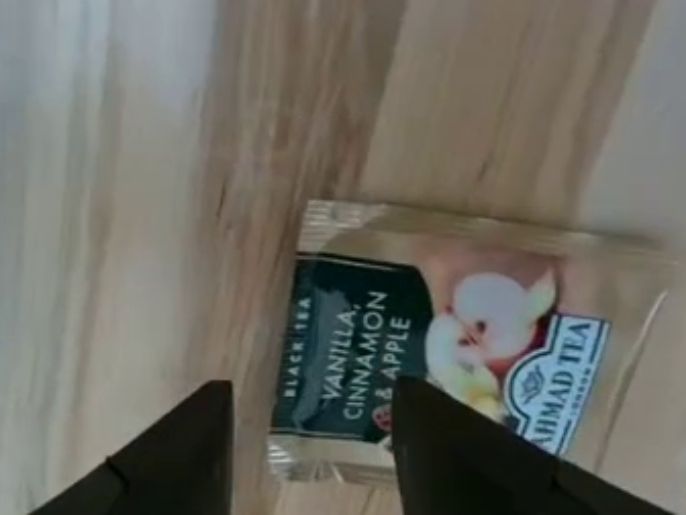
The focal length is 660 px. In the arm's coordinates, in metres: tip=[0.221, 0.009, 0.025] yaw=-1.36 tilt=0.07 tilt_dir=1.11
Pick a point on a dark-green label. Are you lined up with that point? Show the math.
Dark-green label: at (360, 303)
Going straight down, the gripper lands at: (313, 338)
Error right in the picture ≈ 0.010 m
Error up in the picture ≈ 0.008 m
Picture right, in the arm's axes = (cos(yaw), sin(yaw)) = (cos(-1.36), sin(-1.36)) = (0.209, -0.978)
Picture up, in the arm's axes = (-sin(yaw), cos(yaw)) = (0.978, 0.209)
Move = error right × picture right + error up × picture up = 0.010 × (0.209, -0.978) + 0.008 × (0.978, 0.209) = (0.010, -0.008) m
Goal = tip + move = (0.221, 0.009) + (0.010, -0.008) = (0.231, 0.001) m
Distance to move = √(0.010² + (-0.008)²) = 0.013 m
Lined up (within 0.02 m)? 0.013 < 0.02, so yes
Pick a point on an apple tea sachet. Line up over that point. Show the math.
Apple tea sachet: at (491, 307)
Going straight down, the gripper lands at: (313, 338)
Error right in the picture ≈ 0.036 m
Error up in the picture ≈ 0.008 m
Picture right, in the arm's axes = (cos(yaw), sin(yaw)) = (cos(-1.36), sin(-1.36)) = (0.209, -0.978)
Picture up, in the arm's axes = (-sin(yaw), cos(yaw)) = (0.978, 0.209)
Move = error right × picture right + error up × picture up = 0.036 × (0.209, -0.978) + 0.008 × (0.978, 0.209) = (0.015, -0.034) m
Goal = tip + move = (0.221, 0.009) + (0.015, -0.034) = (0.236, -0.025) m
Distance to move = √(0.015² + (-0.034)²) = 0.037 m
Lined up already (within 0.02 m)? 0.037 ≥ 0.02, so no
